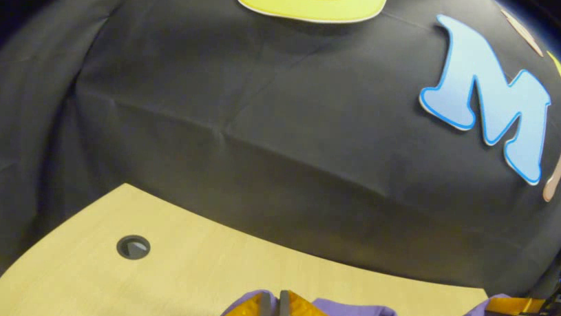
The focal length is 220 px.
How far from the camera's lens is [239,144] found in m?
0.378

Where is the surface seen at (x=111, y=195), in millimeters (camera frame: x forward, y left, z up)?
(359, 357, -72)

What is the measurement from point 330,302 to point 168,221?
332 millimetres

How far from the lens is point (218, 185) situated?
40.3 cm

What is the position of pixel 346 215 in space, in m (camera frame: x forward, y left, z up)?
(0.372, -0.120, -0.115)

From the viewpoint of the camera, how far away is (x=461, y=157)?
0.304 metres

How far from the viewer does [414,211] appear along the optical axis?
13.60 inches

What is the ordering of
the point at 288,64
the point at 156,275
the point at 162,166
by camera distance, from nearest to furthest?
the point at 156,275, the point at 288,64, the point at 162,166

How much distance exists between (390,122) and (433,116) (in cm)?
8.4

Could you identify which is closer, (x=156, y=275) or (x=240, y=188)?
(x=156, y=275)

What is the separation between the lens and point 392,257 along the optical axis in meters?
0.378

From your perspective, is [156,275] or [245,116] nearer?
[156,275]

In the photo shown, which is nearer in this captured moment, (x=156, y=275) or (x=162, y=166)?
(x=156, y=275)

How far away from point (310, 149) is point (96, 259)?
15.49 inches

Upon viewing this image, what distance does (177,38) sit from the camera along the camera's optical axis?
35.7 centimetres

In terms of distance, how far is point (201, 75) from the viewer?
0.365 metres

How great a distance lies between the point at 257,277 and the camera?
29.6 centimetres

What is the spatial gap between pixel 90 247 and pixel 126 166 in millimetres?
275

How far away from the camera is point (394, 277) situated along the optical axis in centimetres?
38.1

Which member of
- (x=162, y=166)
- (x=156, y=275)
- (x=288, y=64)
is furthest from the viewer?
(x=162, y=166)

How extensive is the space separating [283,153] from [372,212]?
19.9 cm

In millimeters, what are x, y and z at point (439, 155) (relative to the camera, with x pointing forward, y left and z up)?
(315, -278, 17)

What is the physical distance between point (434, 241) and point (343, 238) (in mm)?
210
